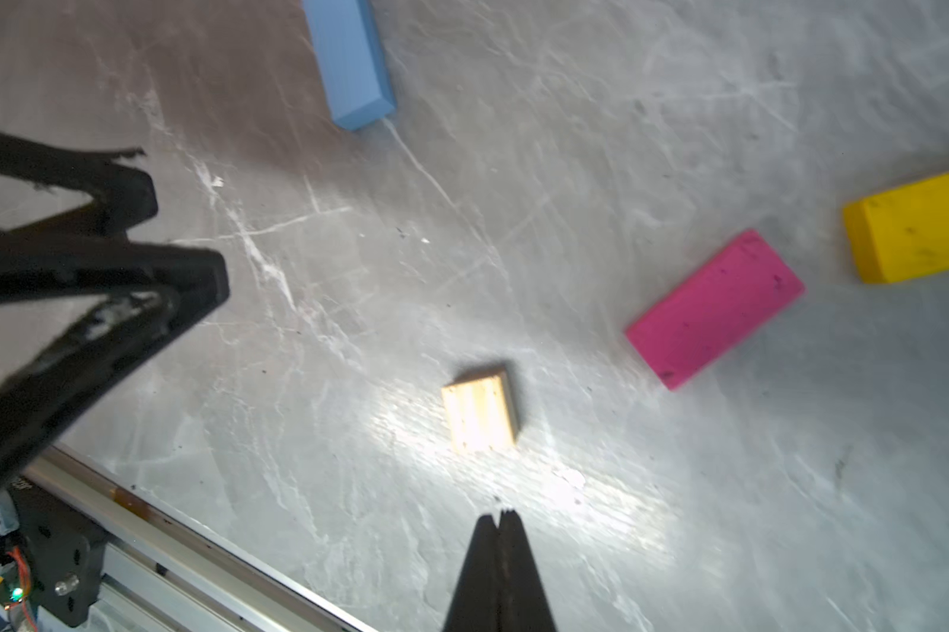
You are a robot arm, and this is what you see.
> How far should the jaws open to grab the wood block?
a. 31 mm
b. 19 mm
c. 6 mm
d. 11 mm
a. 31 mm
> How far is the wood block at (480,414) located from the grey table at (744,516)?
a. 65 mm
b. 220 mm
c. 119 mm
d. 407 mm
c. 119 mm
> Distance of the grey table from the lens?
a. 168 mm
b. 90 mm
a. 168 mm
